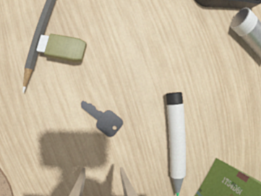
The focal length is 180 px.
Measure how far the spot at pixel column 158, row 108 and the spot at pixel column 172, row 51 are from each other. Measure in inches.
approx 2.2in
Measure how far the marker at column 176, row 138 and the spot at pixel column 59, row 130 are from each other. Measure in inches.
approx 4.2in
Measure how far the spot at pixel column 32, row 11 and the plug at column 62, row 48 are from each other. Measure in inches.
approx 2.4in
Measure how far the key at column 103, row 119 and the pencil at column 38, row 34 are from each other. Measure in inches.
approx 3.9in
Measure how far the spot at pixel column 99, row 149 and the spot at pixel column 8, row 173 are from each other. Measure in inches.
approx 4.0in
